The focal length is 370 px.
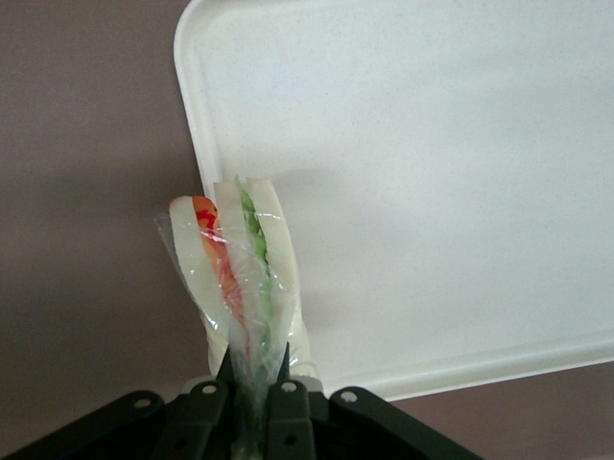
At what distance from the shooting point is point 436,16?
0.656 ft

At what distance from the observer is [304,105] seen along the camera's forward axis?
8.18 inches

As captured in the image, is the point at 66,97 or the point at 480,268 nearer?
the point at 66,97

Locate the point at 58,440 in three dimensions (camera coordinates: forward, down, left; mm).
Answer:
(91, 51, 62)

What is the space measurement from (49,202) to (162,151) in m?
0.073

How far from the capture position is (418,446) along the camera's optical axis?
9.0 centimetres

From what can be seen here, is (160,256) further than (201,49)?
Yes

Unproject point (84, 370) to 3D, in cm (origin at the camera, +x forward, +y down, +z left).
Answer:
(25.0, 9.2, 15.2)

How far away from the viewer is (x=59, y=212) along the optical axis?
0.710ft

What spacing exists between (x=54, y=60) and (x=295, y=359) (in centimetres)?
19.5

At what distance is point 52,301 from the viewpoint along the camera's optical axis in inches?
9.17

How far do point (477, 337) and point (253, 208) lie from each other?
0.653ft

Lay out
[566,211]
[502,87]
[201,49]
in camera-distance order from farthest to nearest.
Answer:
[566,211], [502,87], [201,49]

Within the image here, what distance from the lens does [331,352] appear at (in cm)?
25.7

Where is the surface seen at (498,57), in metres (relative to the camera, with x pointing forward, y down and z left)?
(0.209, -0.101, -0.107)

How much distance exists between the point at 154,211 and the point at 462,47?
0.655 feet

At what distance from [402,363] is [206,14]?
0.249m

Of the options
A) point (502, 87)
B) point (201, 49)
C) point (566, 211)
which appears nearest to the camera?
point (201, 49)

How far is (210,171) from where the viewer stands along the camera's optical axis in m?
0.213

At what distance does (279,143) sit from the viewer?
0.213 m

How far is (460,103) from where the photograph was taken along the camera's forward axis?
215mm

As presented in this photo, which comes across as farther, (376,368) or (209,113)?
(376,368)

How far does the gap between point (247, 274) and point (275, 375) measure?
38mm
